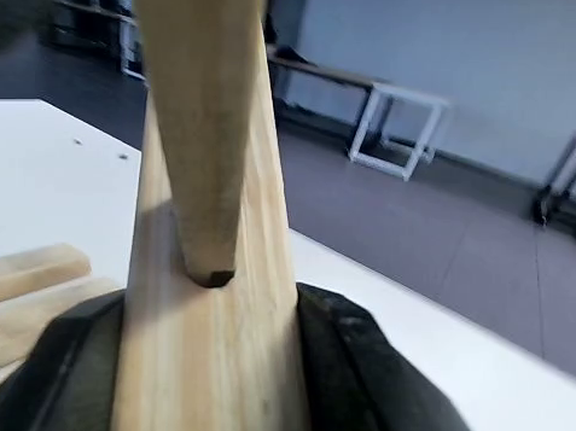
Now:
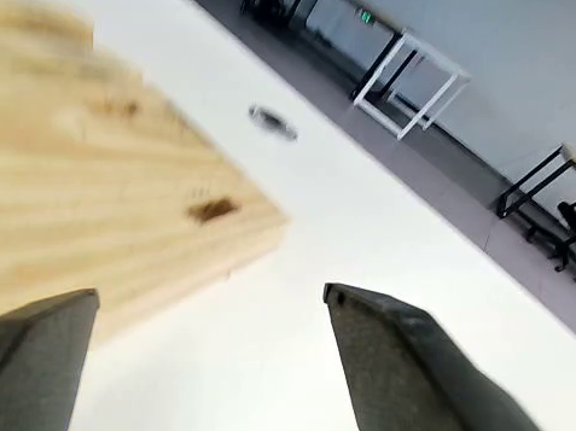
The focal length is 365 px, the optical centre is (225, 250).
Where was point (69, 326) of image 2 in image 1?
on the gripper
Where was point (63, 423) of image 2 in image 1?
on the gripper
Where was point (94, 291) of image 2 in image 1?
on the gripper
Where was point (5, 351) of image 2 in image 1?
on the gripper
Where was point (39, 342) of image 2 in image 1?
on the gripper
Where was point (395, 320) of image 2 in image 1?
on the gripper
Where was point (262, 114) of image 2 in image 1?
hidden
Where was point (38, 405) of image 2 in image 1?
on the gripper
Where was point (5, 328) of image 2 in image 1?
on the gripper
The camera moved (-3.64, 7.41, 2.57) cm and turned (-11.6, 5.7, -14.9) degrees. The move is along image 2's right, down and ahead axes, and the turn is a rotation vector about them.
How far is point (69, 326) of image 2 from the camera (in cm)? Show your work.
Match in image 1: it moves with the camera, so can't triangulate
Estimated depth: about 8.4 cm
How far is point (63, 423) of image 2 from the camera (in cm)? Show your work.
Match in image 1: it moves with the camera, so can't triangulate
Estimated depth: about 8.3 cm
